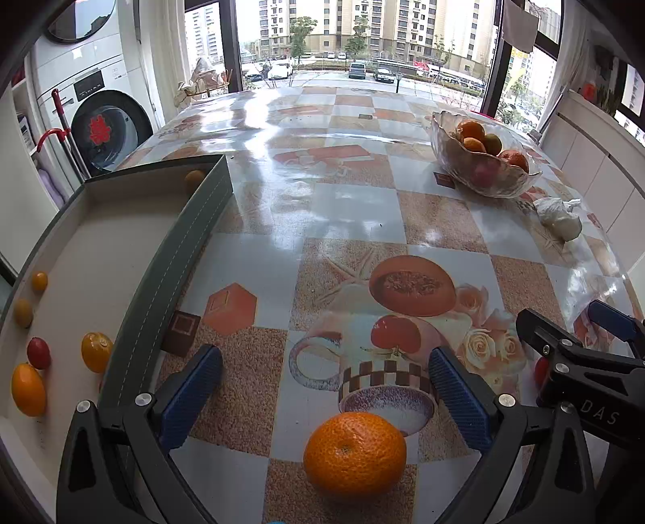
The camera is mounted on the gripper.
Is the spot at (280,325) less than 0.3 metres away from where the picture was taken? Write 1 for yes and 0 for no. 1
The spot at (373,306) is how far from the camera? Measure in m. 0.130 metres.
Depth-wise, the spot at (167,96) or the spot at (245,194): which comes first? The spot at (245,194).
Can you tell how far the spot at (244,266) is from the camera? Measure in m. 0.145 metres.
